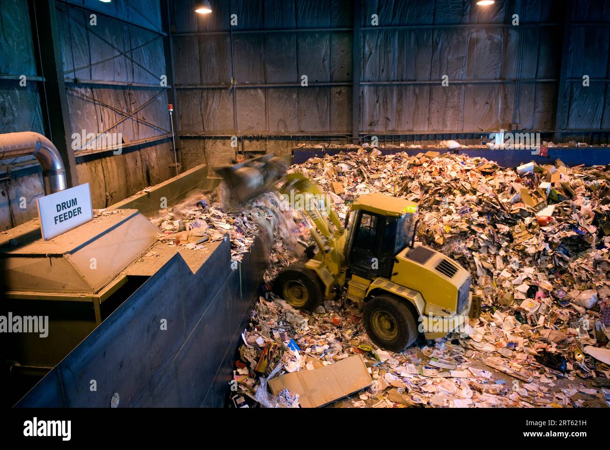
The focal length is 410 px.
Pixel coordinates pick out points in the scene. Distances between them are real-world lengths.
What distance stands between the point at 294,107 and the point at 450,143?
15.7 feet

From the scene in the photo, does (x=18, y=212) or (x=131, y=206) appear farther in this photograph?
(x=131, y=206)

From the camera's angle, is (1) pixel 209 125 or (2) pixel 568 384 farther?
(1) pixel 209 125

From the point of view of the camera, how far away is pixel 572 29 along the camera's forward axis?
37.2ft

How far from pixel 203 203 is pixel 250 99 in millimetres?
6515

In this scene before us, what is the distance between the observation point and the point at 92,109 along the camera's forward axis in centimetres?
849

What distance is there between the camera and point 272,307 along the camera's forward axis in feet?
23.0

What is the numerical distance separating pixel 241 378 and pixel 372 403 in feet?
5.68

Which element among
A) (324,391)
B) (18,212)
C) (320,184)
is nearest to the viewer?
(324,391)

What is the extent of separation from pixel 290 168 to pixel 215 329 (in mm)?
7333

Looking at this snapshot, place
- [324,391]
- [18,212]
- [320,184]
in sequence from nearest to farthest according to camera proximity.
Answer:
[324,391] < [18,212] < [320,184]

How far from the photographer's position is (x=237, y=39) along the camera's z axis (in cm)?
1219

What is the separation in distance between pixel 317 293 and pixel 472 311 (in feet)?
8.11

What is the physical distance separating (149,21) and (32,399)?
11538 mm

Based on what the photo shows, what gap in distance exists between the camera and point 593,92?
11750 millimetres

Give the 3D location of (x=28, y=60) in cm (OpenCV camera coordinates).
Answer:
(-453, -270, 673)

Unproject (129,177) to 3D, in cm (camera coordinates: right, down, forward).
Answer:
(-431, -116, 1007)

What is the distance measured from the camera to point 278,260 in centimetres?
818

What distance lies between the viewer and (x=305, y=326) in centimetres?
661

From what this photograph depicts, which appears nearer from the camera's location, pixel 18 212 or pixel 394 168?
pixel 18 212

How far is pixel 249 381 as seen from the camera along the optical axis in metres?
5.43

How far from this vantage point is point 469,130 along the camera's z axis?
12352 mm

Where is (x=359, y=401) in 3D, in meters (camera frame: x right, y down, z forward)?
(0.70, 2.27, 5.28)
